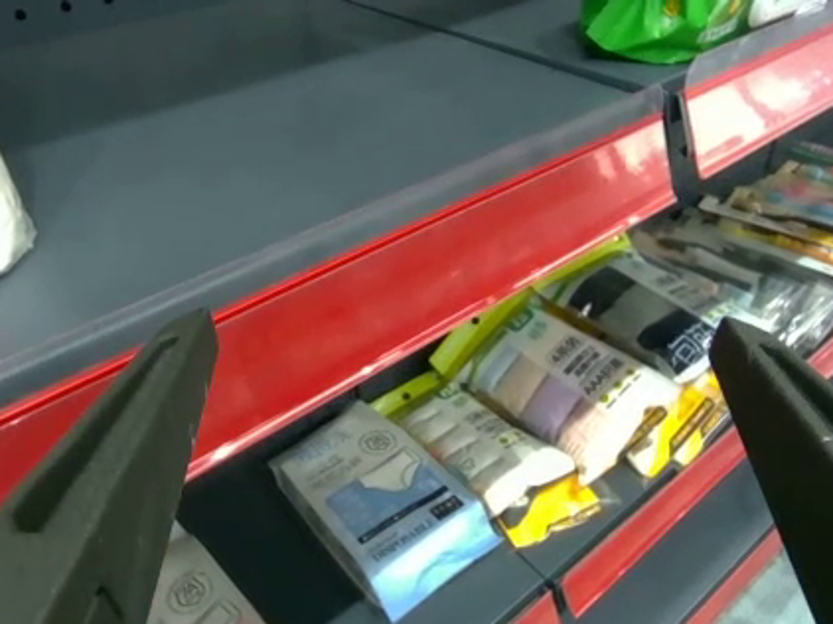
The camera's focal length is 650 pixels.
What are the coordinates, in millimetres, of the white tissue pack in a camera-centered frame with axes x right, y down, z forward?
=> (-17, 129, 566)
